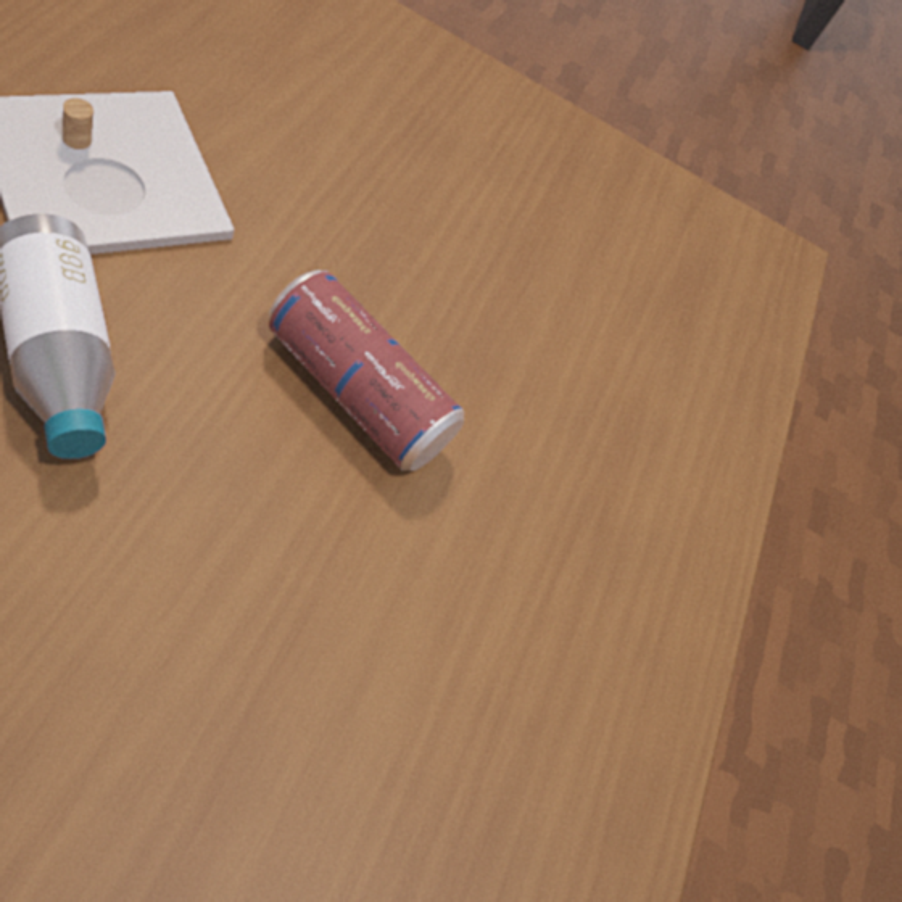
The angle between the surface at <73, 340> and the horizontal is 10 degrees.
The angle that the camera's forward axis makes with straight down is 38 degrees.
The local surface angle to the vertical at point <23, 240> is 65 degrees.
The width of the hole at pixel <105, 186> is 2.0 in.
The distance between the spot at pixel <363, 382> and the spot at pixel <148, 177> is 8.8 in.
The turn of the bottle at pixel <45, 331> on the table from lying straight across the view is 70 degrees.
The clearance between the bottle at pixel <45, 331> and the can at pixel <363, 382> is 3.9 in.
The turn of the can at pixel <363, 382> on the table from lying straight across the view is 44 degrees.
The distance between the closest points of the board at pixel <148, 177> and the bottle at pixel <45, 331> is 0.4 in.
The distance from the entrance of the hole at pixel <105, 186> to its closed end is 0.2 in.
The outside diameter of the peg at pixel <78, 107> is 0.8 in.
